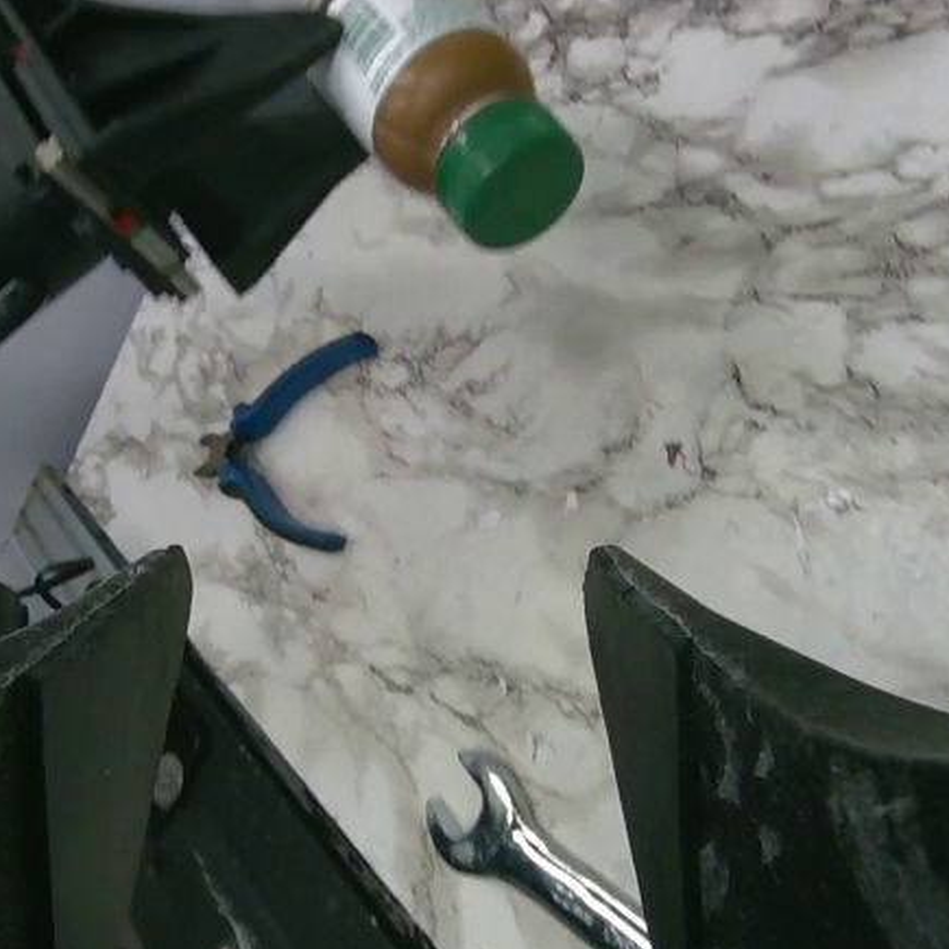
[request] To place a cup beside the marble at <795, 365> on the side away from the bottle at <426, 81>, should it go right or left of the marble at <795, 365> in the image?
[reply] right
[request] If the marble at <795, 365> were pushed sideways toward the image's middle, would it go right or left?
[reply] left
